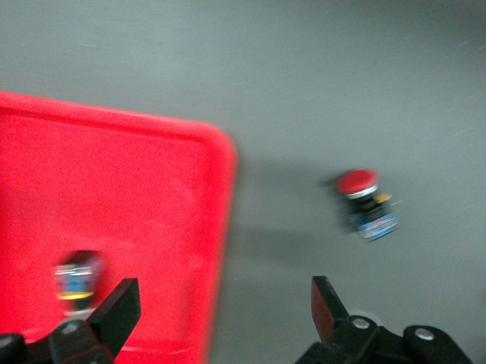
Query: The red-capped button is the destination. Which way should the red tray at 132,187 be pushed: left or right?
Result: right
Query: So the gripper's too far from the red tray at 132,187 — which way should it move in the image, up or down?
Result: up
